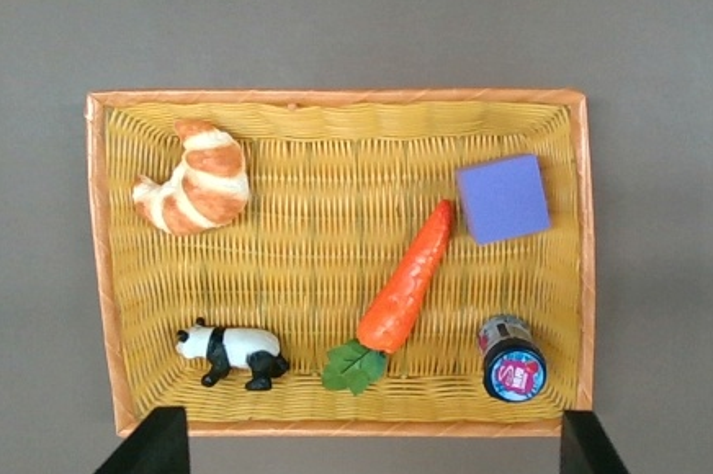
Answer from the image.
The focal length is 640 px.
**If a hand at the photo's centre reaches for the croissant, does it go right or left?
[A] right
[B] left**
B

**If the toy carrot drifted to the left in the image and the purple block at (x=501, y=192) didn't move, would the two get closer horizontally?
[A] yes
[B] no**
B

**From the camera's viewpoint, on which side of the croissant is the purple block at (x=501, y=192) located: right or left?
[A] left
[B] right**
B

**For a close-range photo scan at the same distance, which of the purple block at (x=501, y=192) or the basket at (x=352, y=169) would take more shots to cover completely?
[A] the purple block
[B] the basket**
B

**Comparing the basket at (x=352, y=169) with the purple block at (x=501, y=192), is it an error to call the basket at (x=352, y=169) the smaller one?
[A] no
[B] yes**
B

